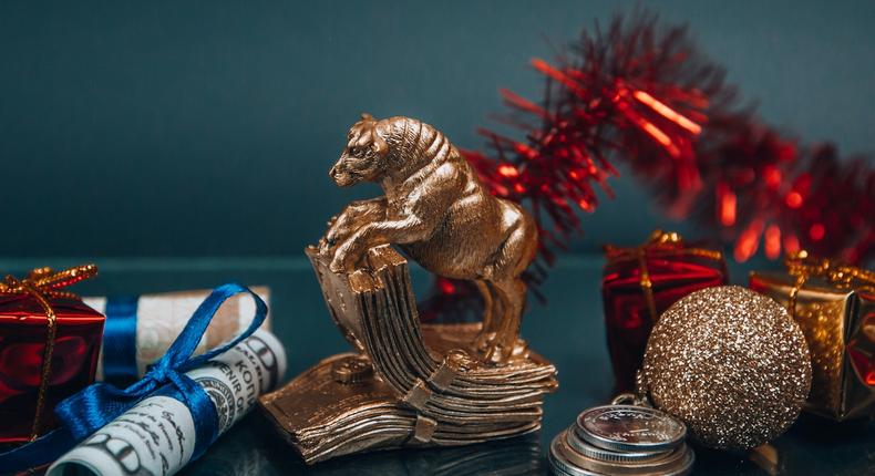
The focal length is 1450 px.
The real-world width of the gold glitter ornament ball at (728, 365) is close to 4 centimetres.
The real-world length of the gift box with gold ribbon at (649, 292) comes to approximately 4 centimetres.
In the real world, the longest dimension of the rearing bull statue at (434, 220) is about 6 centimetres.
